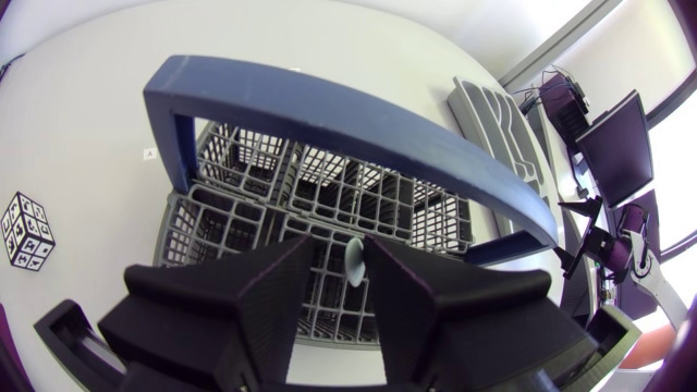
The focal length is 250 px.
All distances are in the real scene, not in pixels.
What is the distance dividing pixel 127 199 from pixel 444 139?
291 millimetres

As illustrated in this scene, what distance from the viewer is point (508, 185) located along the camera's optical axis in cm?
7.1

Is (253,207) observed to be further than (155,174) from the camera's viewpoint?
No

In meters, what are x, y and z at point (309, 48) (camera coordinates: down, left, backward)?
(-0.221, 0.048, -0.378)

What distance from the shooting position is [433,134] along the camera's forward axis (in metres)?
0.064

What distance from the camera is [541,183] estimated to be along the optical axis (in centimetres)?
47.2

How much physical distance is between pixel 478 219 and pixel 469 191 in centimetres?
37.8

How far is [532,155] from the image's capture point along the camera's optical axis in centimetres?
50.0

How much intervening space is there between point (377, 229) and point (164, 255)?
13.4 cm

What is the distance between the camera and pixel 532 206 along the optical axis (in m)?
0.077

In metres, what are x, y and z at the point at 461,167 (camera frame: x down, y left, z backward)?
(-0.003, -0.035, -0.063)

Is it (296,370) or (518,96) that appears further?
(518,96)

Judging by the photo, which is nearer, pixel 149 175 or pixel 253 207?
pixel 253 207

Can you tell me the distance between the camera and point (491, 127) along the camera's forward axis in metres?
0.441

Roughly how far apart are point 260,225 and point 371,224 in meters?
0.074

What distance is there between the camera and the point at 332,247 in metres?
0.150

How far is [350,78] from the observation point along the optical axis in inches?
15.04

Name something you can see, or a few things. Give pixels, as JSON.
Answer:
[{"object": "pale utensil", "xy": [356, 262]}]
